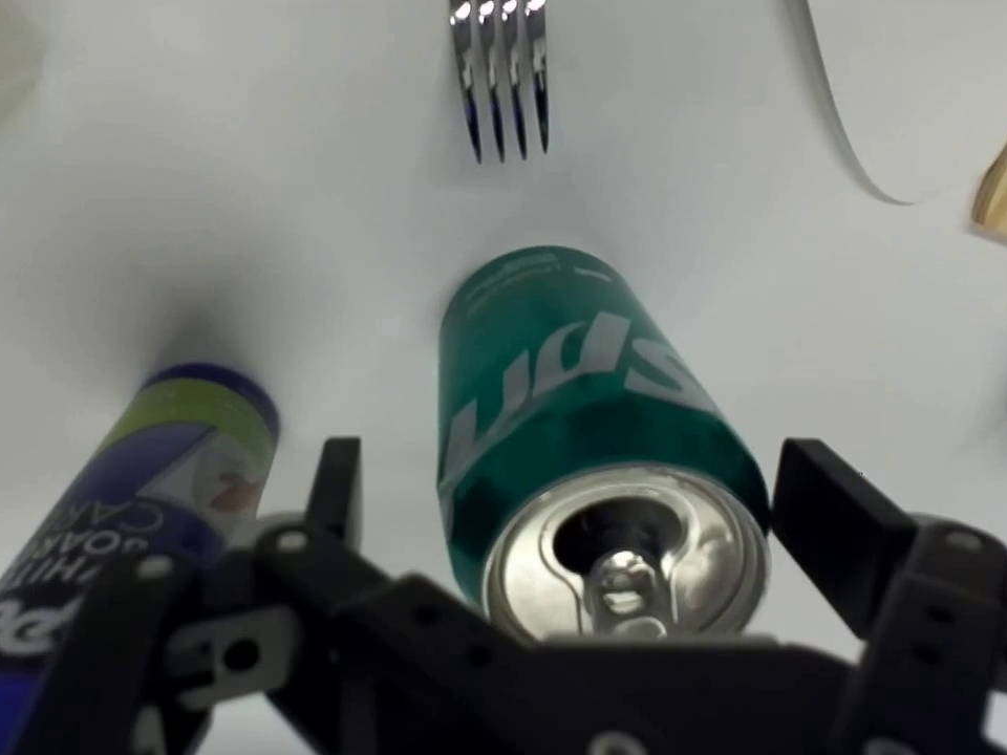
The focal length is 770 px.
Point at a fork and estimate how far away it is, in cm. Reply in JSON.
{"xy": [491, 64], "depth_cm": 19.9}
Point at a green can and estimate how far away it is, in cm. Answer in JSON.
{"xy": [594, 441], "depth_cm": 14.6}
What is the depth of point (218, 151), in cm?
21.8
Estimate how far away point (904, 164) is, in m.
0.220
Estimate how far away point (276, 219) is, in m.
0.227
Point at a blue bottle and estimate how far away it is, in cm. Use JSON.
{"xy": [100, 524], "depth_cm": 16.8}
